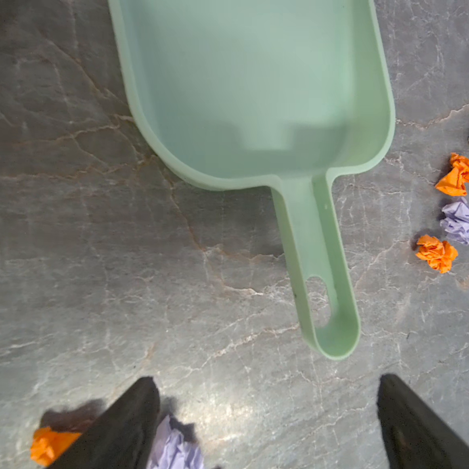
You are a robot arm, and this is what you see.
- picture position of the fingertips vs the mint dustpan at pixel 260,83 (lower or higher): lower
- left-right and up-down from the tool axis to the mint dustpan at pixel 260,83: 1 millimeter right, 92 millimeters up
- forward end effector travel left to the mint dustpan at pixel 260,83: 111 millimeters
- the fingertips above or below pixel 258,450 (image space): above
